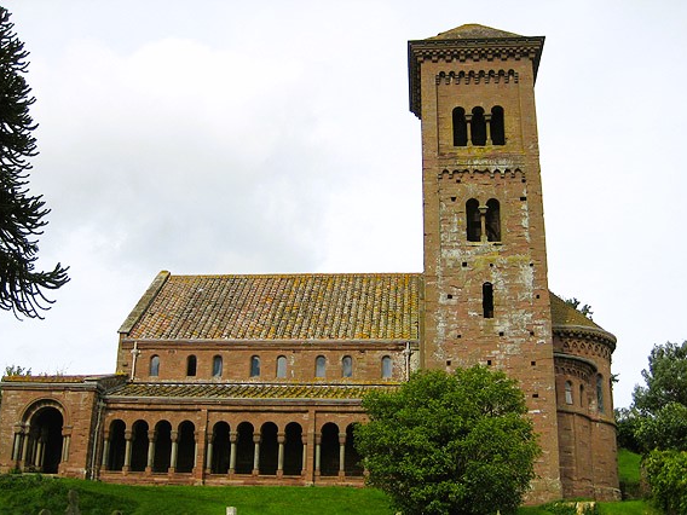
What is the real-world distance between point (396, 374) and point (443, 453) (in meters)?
17.6

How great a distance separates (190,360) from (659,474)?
1079 inches

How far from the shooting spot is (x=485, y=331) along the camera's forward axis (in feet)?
154

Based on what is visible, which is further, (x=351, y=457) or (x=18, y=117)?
(x=351, y=457)

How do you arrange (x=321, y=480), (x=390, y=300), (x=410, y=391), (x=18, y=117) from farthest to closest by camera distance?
(x=390, y=300)
(x=321, y=480)
(x=410, y=391)
(x=18, y=117)

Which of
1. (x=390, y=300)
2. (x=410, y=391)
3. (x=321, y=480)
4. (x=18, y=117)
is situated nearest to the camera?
(x=18, y=117)

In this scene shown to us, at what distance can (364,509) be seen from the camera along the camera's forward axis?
40.3 meters

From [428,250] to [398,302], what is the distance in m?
8.15

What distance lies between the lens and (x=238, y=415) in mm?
49027

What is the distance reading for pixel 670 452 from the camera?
1659 inches

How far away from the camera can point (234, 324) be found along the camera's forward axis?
55.2m

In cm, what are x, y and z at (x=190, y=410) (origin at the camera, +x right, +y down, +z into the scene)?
(-852, 852, 4946)

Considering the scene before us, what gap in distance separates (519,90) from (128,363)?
28371 millimetres

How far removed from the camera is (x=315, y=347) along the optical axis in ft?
175

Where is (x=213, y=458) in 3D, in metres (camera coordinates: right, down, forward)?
(-7.38, 11.43, 50.41)

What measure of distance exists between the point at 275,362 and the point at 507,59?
2247 centimetres

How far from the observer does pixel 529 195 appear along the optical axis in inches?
1942

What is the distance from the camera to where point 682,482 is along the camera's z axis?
39.1 m

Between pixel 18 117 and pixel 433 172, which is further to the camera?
pixel 433 172

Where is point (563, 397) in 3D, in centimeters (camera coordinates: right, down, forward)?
(1176, 749, 4784)

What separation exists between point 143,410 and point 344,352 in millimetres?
12078

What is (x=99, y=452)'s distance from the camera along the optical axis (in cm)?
4840

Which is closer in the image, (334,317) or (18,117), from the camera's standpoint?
(18,117)
